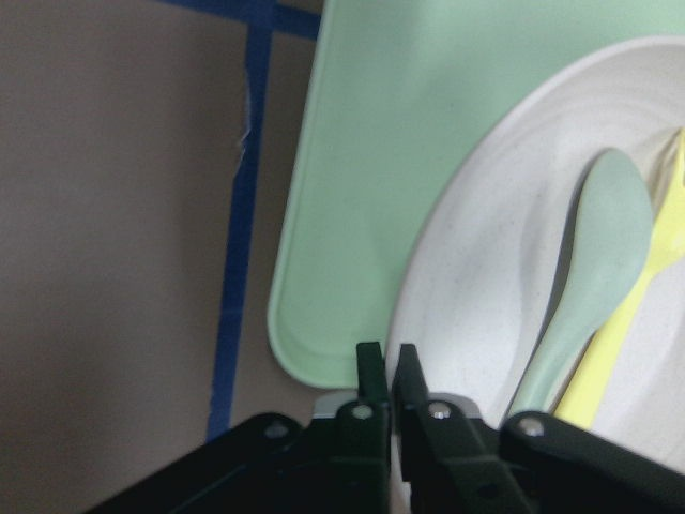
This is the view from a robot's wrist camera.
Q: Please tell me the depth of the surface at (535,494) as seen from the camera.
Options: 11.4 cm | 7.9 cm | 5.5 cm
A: 7.9 cm
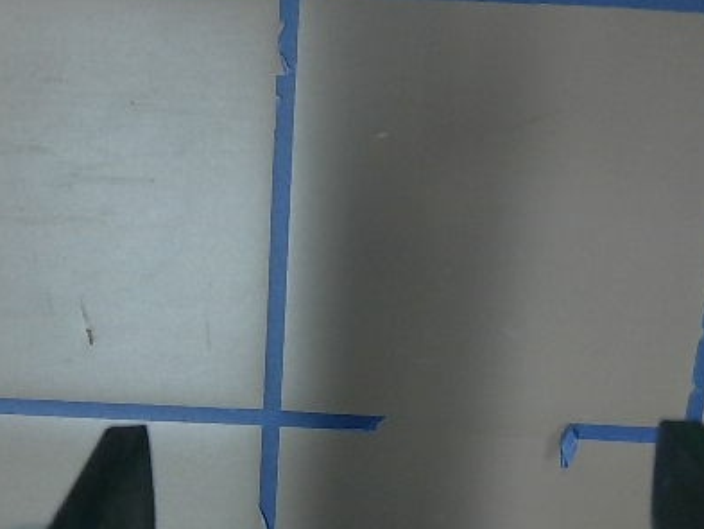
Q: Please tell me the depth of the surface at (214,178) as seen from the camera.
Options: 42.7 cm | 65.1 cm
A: 42.7 cm
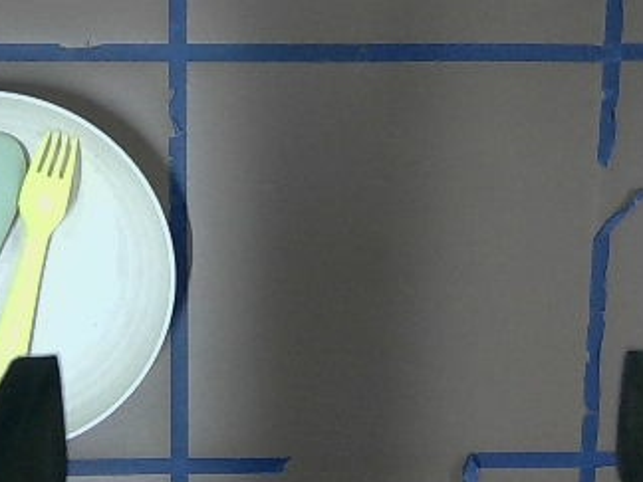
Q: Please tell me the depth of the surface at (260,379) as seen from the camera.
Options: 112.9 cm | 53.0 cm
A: 53.0 cm
